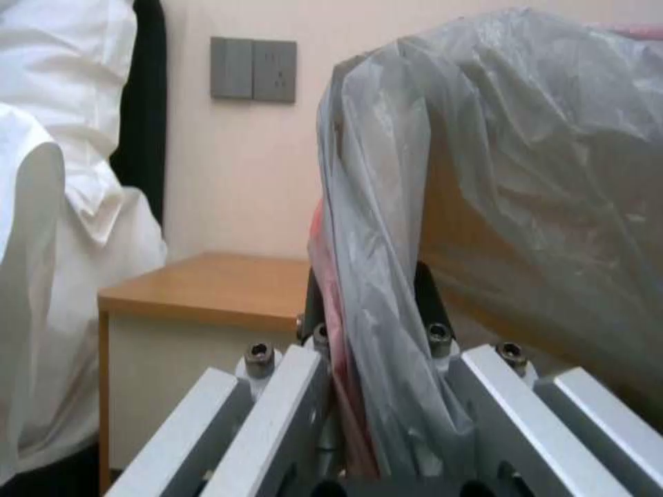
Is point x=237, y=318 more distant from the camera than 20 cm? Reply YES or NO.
YES.
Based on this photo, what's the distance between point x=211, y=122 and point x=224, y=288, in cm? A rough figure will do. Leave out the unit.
36
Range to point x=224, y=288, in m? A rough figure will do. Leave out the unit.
0.43
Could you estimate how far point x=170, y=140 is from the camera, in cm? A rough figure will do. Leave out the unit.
70
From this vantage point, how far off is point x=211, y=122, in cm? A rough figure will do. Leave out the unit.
69
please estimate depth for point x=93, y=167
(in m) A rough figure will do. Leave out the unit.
0.51
